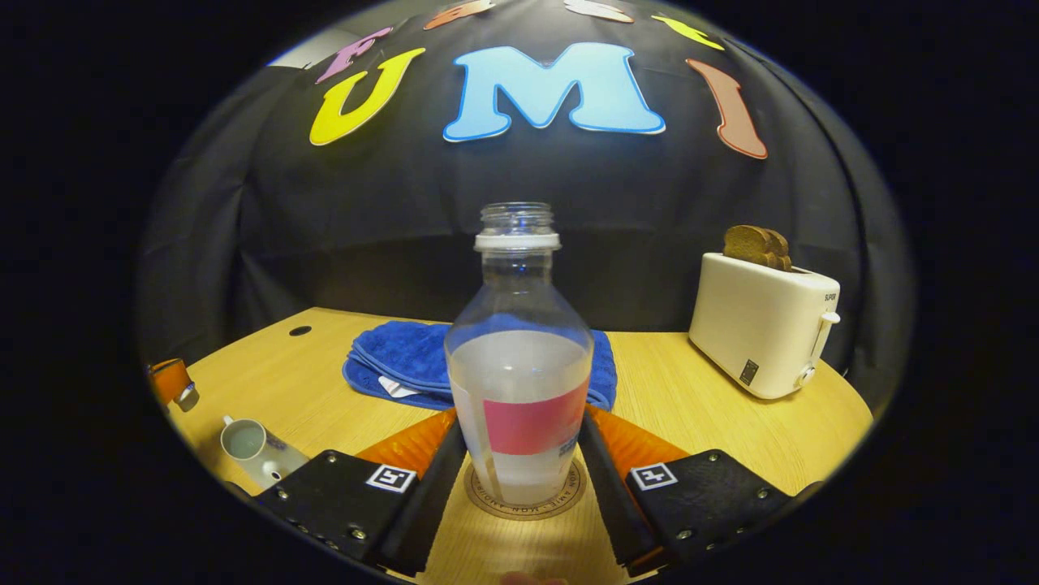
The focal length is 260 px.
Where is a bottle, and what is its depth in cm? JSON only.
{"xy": [517, 342], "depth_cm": 9.3}
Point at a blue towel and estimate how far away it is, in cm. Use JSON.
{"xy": [398, 350], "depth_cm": 30.7}
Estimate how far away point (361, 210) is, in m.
0.425
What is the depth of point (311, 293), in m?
0.551
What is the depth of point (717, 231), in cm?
31.8
